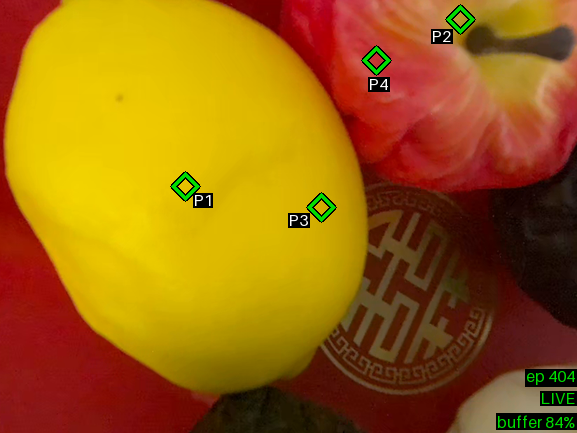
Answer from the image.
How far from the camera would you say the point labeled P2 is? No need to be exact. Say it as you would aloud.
Eight centimetres.

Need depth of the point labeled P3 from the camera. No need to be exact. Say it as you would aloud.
Nine centimetres.

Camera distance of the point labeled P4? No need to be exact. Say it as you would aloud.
Eight centimetres.

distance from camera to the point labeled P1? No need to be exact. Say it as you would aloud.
Eight centimetres.

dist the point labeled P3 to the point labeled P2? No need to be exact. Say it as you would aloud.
Four centimetres.

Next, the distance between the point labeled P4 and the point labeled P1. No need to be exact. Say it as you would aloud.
Four centimetres.

